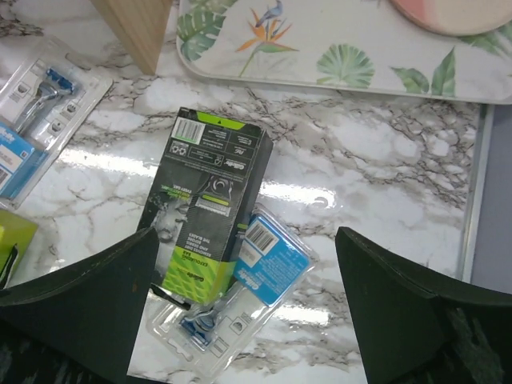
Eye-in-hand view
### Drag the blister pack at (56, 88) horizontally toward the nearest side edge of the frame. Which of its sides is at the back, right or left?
right

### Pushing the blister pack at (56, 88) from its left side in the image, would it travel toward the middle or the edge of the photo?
the middle

